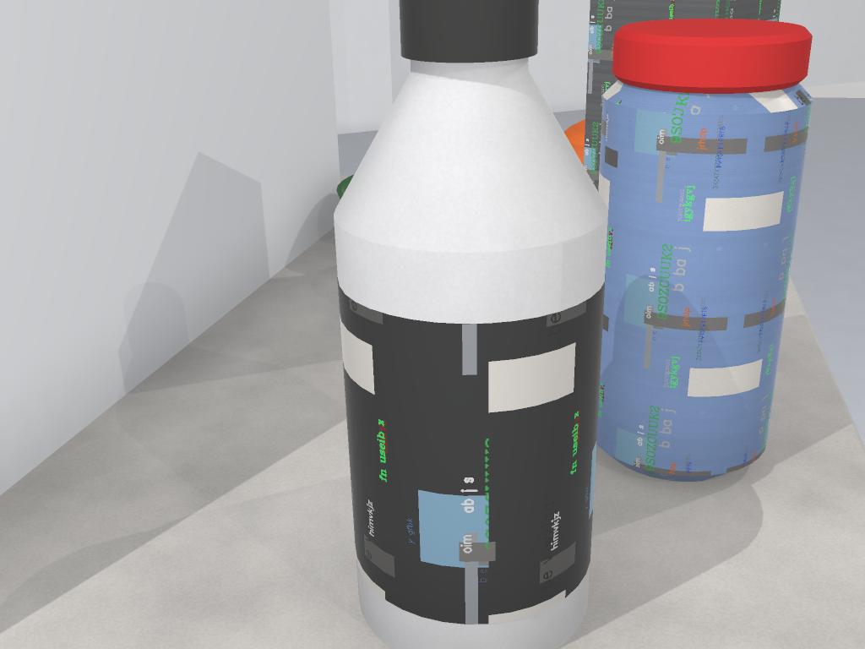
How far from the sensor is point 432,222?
0.636 feet

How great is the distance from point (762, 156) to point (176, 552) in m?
0.21

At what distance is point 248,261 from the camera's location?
0.47 metres

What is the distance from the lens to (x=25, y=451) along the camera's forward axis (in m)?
0.32

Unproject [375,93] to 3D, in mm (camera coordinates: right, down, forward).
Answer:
(-244, -988, 4028)

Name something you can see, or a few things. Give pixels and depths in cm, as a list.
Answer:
- bottle [471,344]: 20.0 cm

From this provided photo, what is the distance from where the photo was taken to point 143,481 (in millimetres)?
320

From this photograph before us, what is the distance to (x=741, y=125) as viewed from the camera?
0.26m

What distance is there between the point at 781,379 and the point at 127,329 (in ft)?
0.86

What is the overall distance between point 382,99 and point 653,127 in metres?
3.90

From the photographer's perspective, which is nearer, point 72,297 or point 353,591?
point 353,591

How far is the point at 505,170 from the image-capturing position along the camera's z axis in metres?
0.20

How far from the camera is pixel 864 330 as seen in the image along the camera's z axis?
202.4 cm

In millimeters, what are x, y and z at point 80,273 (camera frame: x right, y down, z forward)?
(-129, -19, 345)

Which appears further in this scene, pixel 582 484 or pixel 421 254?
pixel 582 484

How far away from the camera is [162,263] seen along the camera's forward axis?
397 millimetres

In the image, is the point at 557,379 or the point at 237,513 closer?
the point at 557,379

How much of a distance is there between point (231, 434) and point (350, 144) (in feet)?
11.80
